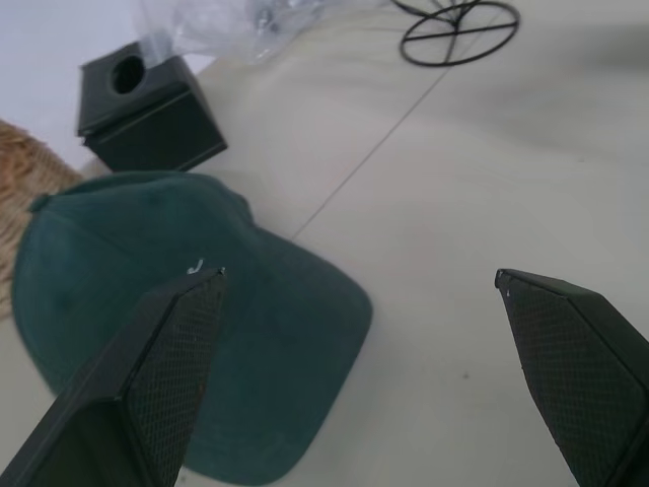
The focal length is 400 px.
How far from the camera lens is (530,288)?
0.288 feet

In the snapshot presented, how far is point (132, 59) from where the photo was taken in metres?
0.478

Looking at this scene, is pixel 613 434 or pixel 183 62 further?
pixel 183 62

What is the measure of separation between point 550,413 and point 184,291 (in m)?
0.077

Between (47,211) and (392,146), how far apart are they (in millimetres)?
266

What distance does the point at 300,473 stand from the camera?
8.39 inches

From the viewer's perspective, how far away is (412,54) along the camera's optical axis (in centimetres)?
44.7

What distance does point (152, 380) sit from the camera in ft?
0.207

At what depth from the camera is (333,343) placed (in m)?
0.250

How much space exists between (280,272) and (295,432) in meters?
0.102

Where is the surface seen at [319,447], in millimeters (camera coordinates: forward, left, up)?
(218, 3, -110)

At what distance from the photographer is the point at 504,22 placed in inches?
16.55

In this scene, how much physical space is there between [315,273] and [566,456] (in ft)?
0.705

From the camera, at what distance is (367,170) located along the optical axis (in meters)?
0.351

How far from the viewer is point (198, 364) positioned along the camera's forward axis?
83 millimetres

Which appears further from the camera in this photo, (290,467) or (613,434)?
(290,467)

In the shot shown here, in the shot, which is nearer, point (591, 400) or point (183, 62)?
point (591, 400)

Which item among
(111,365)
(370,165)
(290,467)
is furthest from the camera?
(370,165)

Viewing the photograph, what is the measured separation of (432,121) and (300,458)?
0.291 m

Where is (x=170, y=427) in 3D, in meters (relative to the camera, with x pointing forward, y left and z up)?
(0.069, 0.027, -0.031)

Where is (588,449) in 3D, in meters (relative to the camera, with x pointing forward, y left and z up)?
(0.069, -0.046, -0.035)

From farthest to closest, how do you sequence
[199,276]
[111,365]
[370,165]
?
[370,165]
[199,276]
[111,365]

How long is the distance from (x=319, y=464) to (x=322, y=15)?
1.949 feet
